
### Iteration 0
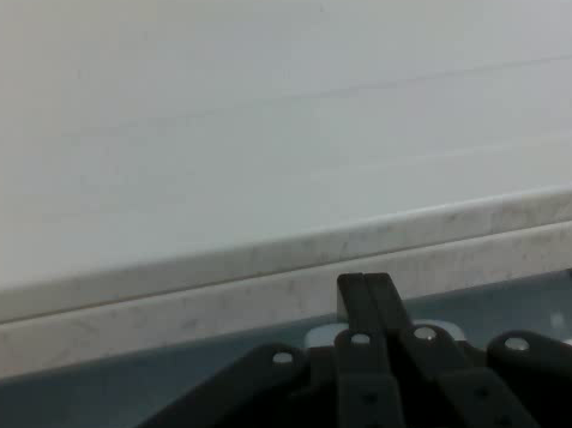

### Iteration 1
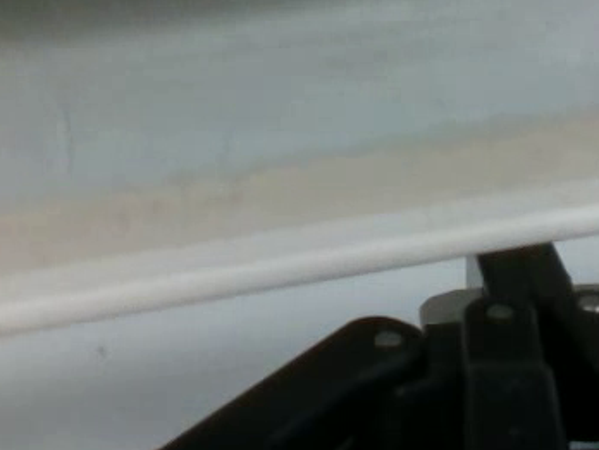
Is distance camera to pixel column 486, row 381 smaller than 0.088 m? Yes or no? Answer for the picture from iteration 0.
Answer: No
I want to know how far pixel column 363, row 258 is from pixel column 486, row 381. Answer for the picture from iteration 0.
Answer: Best guess: 0.090 m.
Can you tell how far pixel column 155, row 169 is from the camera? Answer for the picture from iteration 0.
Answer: 0.214 m from the camera.
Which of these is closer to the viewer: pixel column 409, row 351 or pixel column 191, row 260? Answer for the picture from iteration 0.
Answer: Pixel column 409, row 351 is closer to the camera.
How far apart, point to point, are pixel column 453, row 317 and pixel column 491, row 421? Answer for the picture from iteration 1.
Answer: About 0.045 m apart.
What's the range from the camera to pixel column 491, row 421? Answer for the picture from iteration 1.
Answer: Its depth is about 0.114 m.
